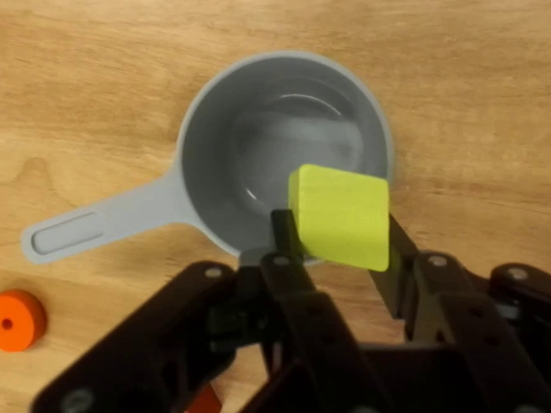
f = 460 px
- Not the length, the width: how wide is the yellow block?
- 3.3 cm
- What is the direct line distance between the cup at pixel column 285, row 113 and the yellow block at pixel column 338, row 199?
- 9.0 cm
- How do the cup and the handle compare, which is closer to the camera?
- the handle
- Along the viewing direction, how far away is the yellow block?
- 15.7 cm
